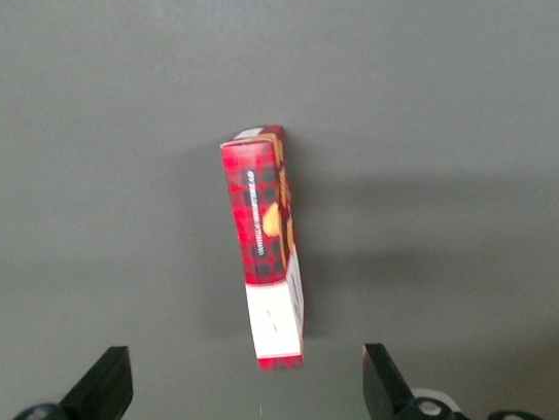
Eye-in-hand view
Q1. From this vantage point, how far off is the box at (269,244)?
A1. 12.6 in.

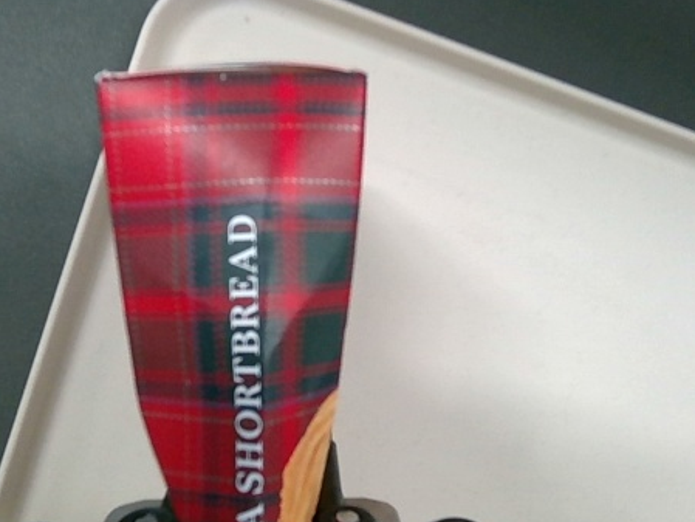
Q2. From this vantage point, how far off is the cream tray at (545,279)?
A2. 9.4 in.

